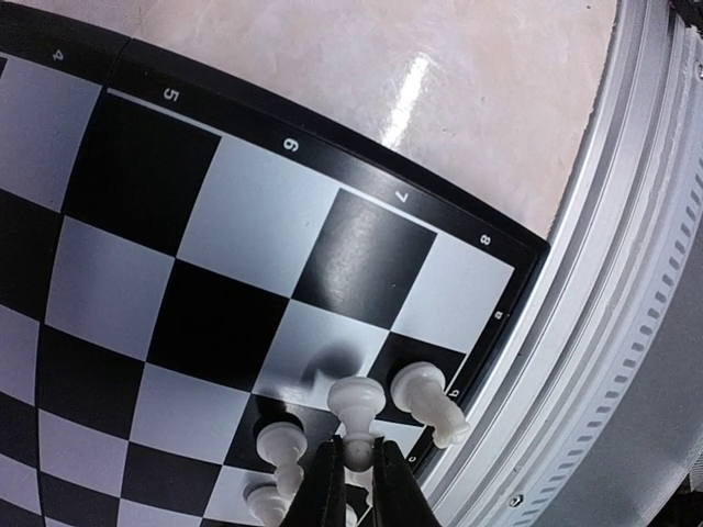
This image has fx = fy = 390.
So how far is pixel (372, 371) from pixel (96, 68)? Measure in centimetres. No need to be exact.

Estimated: 11 cm.

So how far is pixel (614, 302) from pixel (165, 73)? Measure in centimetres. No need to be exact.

Estimated: 20 cm.

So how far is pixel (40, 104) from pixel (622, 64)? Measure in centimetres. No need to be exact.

Estimated: 21 cm.

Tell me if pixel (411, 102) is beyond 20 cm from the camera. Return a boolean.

false

